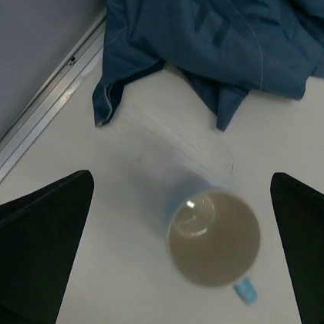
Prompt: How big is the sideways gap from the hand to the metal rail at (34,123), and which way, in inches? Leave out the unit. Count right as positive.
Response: -6.5

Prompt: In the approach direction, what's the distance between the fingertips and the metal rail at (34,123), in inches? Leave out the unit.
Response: 5.5

